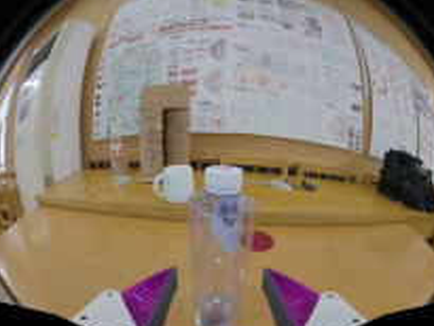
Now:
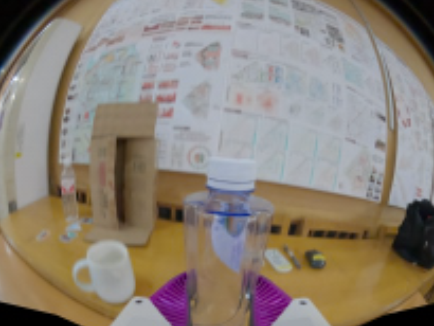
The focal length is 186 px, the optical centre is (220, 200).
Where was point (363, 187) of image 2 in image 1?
[343, 140]
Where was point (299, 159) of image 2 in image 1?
[290, 120]
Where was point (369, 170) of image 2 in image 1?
[347, 127]
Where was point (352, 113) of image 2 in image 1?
[329, 85]
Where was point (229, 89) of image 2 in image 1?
[235, 74]
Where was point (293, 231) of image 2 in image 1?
[291, 173]
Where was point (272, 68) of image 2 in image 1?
[264, 57]
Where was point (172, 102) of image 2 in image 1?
[194, 84]
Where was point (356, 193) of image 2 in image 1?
[338, 144]
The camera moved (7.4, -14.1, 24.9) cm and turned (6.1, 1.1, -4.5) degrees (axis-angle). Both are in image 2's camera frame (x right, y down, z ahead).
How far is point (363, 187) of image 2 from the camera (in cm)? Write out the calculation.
In image 1: (343, 140)
Lens distortion: too large to triangulate
Depth by eye ≈ 66.3 cm
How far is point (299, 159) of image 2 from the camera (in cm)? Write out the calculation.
In image 1: (290, 120)
Lens distortion: too large to triangulate
Depth by eye ≈ 64.6 cm
